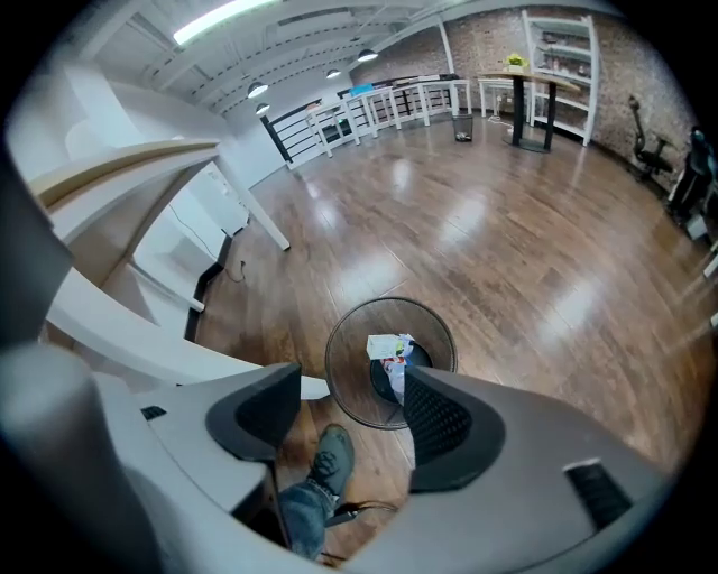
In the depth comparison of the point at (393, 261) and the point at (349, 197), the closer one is the point at (393, 261).
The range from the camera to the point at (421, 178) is 1.029 metres.
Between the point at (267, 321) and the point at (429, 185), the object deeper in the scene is the point at (429, 185).
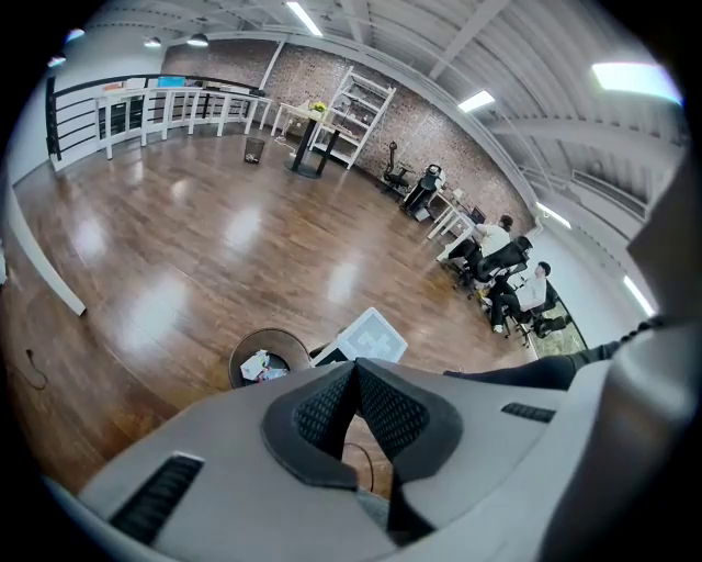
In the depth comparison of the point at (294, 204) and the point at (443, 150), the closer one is the point at (294, 204).
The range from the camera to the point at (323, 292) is 0.979 metres.
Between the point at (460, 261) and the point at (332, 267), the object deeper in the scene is the point at (460, 261).
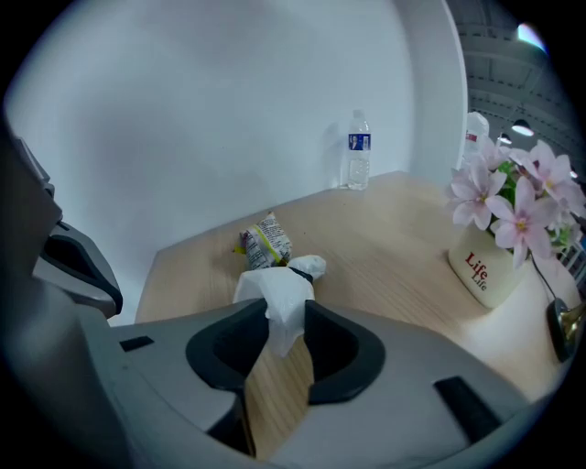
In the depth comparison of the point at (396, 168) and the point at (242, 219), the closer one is the point at (242, 219).
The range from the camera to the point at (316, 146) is 0.324 metres.
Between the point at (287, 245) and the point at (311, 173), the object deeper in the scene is the point at (311, 173).
